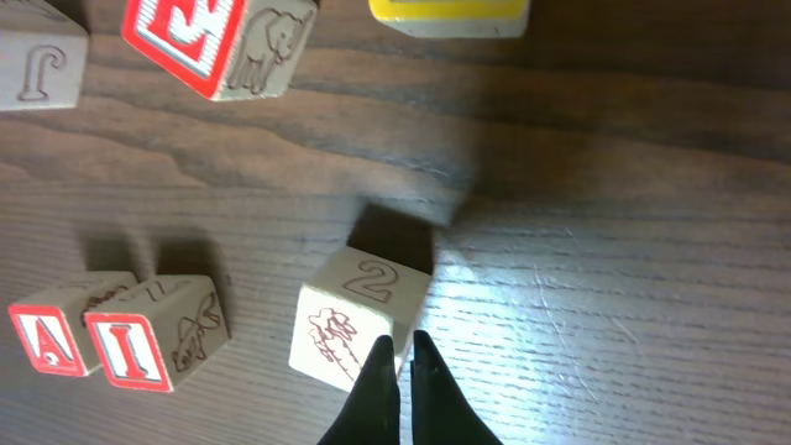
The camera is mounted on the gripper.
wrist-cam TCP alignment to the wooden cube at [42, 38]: Left 108 mm, up 71 mm
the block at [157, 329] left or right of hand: Left
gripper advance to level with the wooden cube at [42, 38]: 63 mm
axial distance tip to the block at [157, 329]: 30 mm
